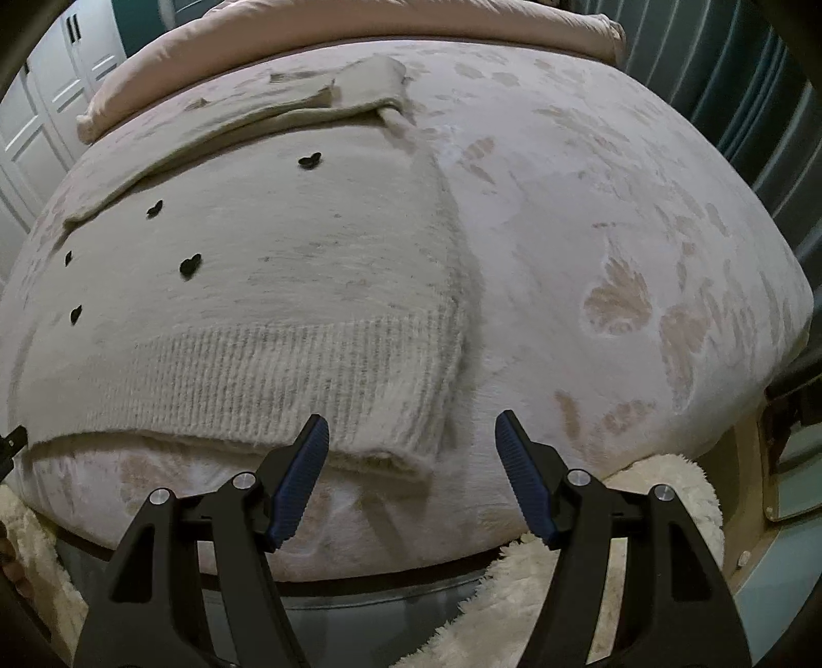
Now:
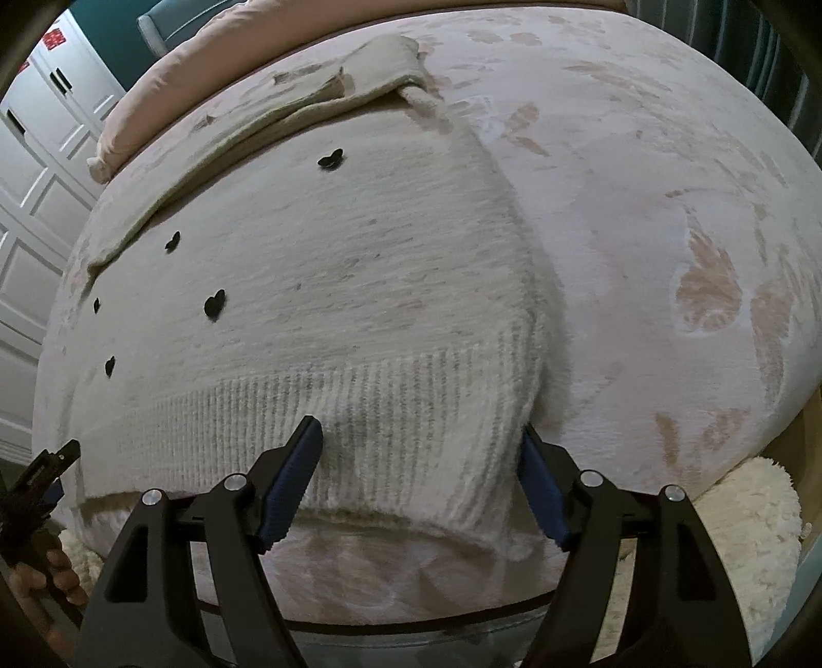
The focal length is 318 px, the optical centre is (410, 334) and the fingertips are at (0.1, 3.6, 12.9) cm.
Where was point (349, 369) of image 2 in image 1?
[301, 328]
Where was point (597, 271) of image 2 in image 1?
[515, 276]
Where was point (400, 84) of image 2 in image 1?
[381, 104]
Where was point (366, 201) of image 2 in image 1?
[335, 198]
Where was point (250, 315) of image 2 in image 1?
[222, 277]
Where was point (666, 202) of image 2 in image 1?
[591, 231]
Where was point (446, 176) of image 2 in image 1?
[404, 188]
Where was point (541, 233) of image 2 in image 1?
[473, 241]
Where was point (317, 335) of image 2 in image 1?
[279, 299]
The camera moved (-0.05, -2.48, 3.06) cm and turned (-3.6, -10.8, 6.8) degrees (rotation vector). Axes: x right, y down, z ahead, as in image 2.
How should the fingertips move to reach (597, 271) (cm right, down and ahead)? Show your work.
Same point in image 1: (515, 276)
Lens distortion: too large to triangulate
Depth by eye ≈ 13.6 cm
Right of the camera ≈ 9.3 cm
Down from the camera ≈ -3.1 cm
Offset = (right, down, depth) − fingertips = (9.3, -3.1, 13.6) − (0.1, 3.6, 12.9) = (9.2, -6.7, 0.7) cm
Between the fingers? no
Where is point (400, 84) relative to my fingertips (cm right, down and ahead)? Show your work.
Same point in image 1: (381, 104)
Lens distortion: too large to triangulate
Depth by eye ≈ 20.7 cm
Right of the camera ≈ -0.8 cm
Down from the camera ≈ -21.3 cm
Offset = (right, down, depth) − fingertips = (-0.8, -21.3, 20.7) − (0.1, 3.6, 12.9) = (-0.9, -24.9, 7.8) cm
Between the fingers? no
